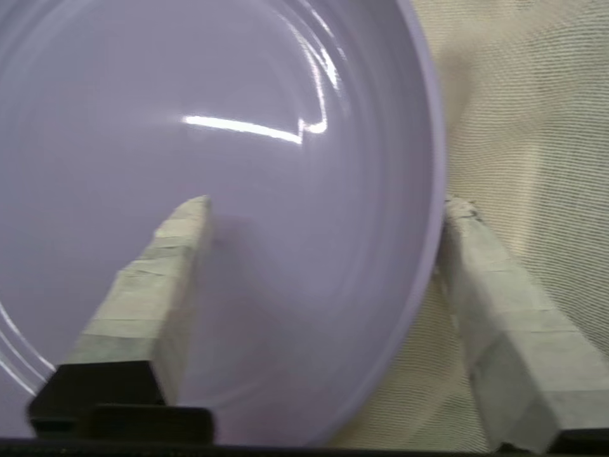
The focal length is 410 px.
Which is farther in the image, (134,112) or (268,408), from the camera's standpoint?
(134,112)

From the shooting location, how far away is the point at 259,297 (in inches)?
5.10

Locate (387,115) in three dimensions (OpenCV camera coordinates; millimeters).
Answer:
(23, -31, 112)

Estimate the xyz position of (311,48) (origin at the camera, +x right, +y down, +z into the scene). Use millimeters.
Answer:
(2, -54, 124)

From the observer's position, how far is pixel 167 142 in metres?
0.142

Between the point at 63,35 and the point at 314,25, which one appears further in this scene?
the point at 63,35

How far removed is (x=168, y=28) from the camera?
5.39 inches

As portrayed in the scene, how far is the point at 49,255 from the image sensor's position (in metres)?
0.150

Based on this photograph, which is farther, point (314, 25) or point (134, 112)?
point (134, 112)

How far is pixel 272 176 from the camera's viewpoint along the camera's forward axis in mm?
131

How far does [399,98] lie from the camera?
108mm

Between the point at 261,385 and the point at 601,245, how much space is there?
0.316 feet

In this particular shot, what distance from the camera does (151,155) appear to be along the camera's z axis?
0.144m

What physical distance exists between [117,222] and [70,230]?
20 mm

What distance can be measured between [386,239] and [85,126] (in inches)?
4.60

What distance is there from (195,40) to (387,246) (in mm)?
92

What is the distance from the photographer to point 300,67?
12.7 centimetres

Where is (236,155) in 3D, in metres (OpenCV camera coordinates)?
(-0.022, -0.024, 0.135)

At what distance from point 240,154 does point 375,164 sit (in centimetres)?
4.5

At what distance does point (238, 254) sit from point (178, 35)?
7.7cm

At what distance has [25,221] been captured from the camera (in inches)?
5.99
